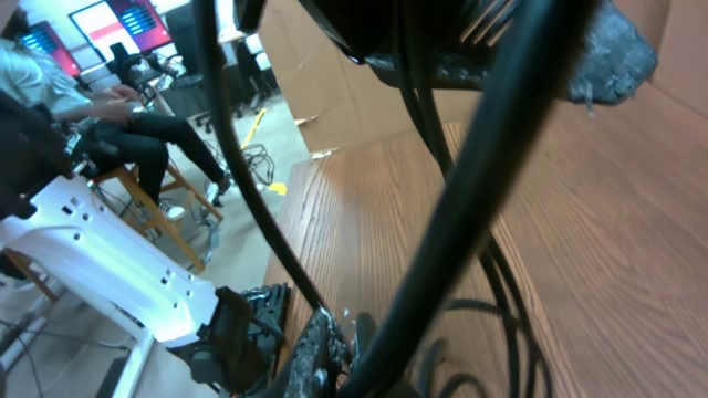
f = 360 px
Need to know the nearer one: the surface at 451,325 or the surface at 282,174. The surface at 451,325, I think.
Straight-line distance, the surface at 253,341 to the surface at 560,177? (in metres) I'd say 0.560 m.
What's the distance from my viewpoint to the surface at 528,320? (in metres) 0.447 m from the camera.
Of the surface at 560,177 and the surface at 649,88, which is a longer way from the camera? The surface at 649,88 lies farther out.
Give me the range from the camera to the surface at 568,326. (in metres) 0.427 m or so.
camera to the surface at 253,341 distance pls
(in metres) Depth: 0.504 m.
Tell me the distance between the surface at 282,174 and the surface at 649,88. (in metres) Estimated: 2.217 m.
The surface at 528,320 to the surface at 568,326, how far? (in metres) The distance is about 0.043 m.
